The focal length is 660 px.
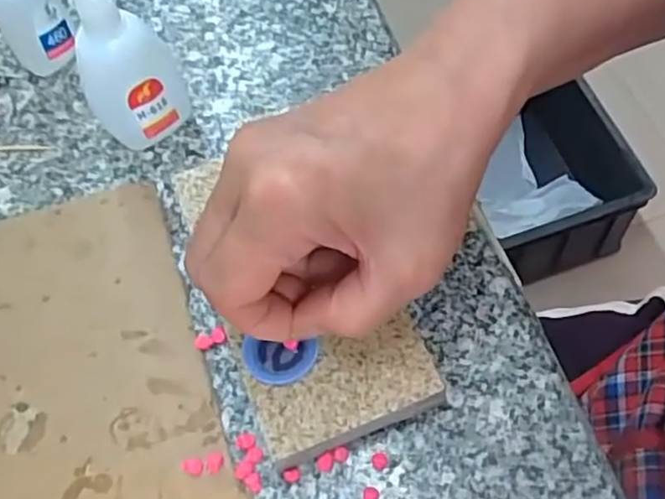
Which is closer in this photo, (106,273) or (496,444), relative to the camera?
(496,444)

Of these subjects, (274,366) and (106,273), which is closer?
(274,366)

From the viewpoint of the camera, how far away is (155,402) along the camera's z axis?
0.28m

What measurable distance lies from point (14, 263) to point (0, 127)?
3.61 inches

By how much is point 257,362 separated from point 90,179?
0.482ft

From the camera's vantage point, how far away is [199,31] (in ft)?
1.32

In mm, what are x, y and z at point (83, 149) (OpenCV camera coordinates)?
(-126, -49, 363)

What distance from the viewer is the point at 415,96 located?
223 mm

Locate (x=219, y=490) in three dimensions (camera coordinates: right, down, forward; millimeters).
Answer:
(-45, 96, 260)

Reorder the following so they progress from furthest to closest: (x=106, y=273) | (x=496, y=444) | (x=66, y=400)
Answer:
(x=106, y=273) → (x=66, y=400) → (x=496, y=444)

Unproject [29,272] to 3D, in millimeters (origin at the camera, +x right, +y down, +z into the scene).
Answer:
(-137, 12, 320)

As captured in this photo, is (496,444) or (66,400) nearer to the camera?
(496,444)

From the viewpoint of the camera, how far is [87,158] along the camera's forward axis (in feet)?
1.18

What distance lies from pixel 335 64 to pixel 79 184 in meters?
0.15

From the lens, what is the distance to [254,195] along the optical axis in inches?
8.14

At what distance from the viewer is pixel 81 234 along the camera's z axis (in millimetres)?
328

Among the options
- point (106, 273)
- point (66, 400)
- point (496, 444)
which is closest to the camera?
point (496, 444)

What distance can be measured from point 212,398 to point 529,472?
0.444 ft

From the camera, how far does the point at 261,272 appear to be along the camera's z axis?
21.9cm

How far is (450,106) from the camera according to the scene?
22.2cm

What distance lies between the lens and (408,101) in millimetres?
223

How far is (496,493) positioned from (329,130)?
0.500 ft

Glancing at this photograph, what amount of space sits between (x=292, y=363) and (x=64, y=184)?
16.4 centimetres
